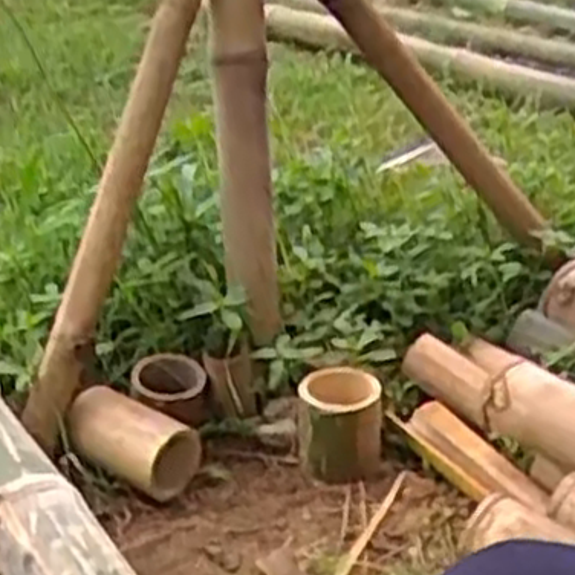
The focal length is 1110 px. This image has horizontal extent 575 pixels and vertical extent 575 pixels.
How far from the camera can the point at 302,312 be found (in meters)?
1.222

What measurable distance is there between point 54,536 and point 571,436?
0.467m

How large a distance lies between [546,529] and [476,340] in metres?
0.345

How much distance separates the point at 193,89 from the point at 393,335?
85.5cm

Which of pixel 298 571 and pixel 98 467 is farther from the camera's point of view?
pixel 98 467

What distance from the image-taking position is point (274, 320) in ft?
3.893

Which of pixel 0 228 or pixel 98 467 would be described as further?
pixel 0 228

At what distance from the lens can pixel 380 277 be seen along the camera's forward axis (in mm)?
1235

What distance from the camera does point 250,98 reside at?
1.067 m

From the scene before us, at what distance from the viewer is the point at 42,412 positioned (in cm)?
105.2

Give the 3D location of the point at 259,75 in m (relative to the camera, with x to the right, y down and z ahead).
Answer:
(-0.025, -0.195, 1.068)

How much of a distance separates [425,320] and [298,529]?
1.040ft

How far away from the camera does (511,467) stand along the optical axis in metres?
1.069

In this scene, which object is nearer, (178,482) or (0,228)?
(178,482)

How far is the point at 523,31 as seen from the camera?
2.262 m

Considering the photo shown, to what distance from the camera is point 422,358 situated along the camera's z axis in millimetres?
1187

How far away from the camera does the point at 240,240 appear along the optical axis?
1114mm

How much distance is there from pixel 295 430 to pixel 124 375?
0.614ft

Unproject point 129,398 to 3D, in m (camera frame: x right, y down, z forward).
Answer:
(-0.157, 0.111, 1.105)

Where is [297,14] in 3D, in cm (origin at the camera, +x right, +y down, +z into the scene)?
(2.2, -53.9, 229.6)

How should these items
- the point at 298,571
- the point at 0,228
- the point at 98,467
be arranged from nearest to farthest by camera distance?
the point at 298,571
the point at 98,467
the point at 0,228

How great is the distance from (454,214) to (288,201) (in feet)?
0.656

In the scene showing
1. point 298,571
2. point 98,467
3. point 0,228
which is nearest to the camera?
point 298,571
